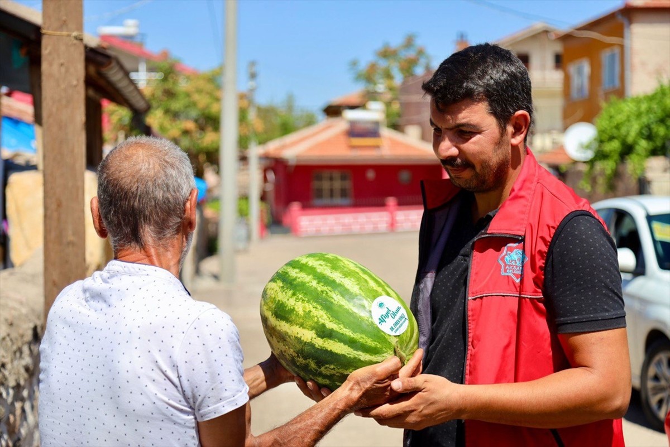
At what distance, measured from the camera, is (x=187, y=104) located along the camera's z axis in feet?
66.7

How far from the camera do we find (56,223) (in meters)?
3.80

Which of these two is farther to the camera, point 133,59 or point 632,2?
point 133,59

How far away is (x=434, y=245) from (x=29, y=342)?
9.08 ft

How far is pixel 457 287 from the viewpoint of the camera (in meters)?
2.15

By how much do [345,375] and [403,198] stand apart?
92.5 ft

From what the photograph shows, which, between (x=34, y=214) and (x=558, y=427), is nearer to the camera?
(x=558, y=427)

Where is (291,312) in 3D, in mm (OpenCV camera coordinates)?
(-147, 298, 2162)

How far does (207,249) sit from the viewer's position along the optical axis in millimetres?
21641

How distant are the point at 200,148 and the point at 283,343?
742 inches

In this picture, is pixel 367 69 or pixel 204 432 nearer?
pixel 204 432

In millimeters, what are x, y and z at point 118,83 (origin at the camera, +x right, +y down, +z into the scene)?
(-2833, -1823, 8414)

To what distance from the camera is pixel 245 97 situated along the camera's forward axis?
24.4 meters

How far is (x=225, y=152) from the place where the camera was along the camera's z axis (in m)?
13.6

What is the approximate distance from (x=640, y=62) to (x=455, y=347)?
1717 centimetres

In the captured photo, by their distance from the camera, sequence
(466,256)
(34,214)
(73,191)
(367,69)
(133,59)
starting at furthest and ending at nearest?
(367,69)
(133,59)
(34,214)
(73,191)
(466,256)

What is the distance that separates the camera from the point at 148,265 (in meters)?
1.80

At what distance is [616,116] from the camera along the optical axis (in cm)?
1262

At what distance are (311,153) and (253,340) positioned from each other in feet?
65.4

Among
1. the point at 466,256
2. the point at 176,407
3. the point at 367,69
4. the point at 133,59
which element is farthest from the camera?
the point at 367,69

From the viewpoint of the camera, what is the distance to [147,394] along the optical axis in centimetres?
166

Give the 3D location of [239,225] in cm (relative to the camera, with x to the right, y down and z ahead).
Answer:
(-319, 6, 2145)

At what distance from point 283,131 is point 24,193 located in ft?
175
